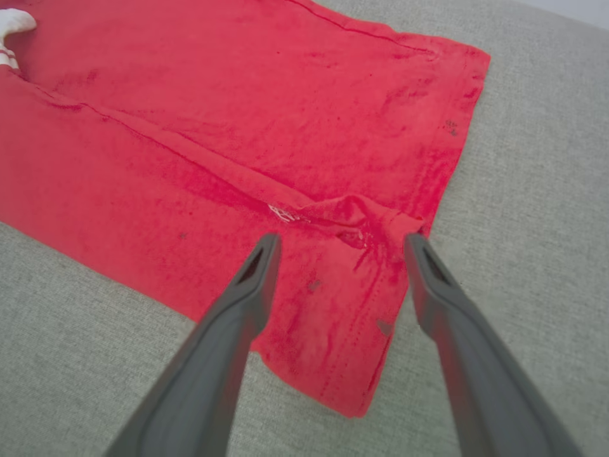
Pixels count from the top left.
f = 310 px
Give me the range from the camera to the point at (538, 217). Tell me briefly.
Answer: From where the picture was taken, the point at (538, 217) is about 6.6 inches away.
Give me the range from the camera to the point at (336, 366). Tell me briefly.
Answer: From where the picture was taken, the point at (336, 366) is about 5.7 inches away.
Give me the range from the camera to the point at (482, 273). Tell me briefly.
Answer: From where the picture was taken, the point at (482, 273) is about 6.2 inches away.
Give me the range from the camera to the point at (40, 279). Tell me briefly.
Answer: From where the picture was taken, the point at (40, 279) is about 7.1 inches away.
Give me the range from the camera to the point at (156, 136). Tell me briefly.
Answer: From where the picture was taken, the point at (156, 136) is about 7.7 inches away.
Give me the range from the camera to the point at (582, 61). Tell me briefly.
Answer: From where the picture was taken, the point at (582, 61) is about 8.5 inches away.
